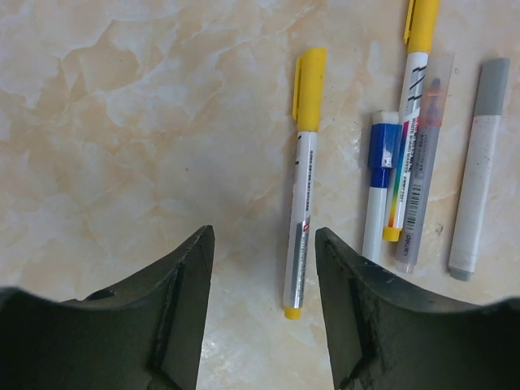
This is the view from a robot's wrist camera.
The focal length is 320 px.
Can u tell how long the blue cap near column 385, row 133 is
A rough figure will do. 4 cm
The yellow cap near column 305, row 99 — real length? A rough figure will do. 4 cm
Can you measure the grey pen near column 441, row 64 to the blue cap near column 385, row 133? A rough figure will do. 5 cm
